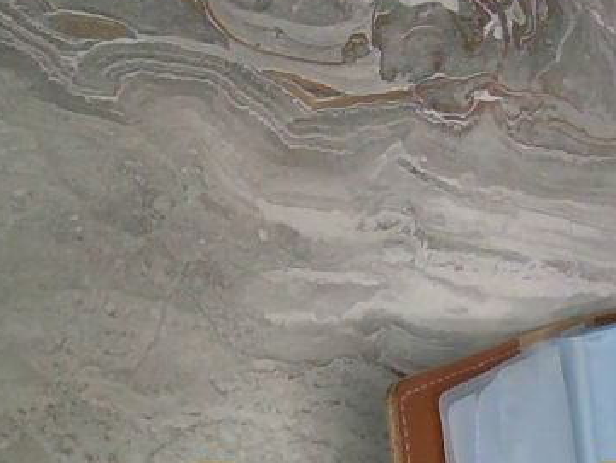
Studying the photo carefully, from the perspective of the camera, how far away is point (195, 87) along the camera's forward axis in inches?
6.20

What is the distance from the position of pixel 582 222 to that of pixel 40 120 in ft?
0.537

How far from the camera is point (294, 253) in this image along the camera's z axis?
0.544ft

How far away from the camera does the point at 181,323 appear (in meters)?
0.152

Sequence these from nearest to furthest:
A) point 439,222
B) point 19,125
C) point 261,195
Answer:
point 19,125, point 261,195, point 439,222

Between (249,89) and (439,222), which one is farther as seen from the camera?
(439,222)

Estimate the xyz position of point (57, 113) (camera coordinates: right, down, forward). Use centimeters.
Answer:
(-5.0, -2.4, 14.4)

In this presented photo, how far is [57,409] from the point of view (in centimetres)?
13.9

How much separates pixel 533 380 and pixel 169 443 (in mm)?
97

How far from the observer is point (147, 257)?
0.491 ft

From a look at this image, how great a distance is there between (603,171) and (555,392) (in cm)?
8.4

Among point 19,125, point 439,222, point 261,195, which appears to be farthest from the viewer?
point 439,222

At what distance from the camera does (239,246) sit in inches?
6.28

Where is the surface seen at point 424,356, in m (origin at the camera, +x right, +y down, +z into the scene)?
(0.032, 0.034, 0.182)

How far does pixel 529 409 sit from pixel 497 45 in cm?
11.0

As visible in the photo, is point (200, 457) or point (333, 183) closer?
point (200, 457)

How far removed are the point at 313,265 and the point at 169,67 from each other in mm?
56

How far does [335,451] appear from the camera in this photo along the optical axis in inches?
6.56

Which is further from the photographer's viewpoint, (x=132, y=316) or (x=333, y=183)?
(x=333, y=183)

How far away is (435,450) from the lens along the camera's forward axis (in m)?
0.151

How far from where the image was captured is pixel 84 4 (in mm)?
148

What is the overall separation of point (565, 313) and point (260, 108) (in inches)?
4.67

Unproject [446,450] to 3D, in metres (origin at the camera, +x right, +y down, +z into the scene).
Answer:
(0.032, 0.051, 0.152)
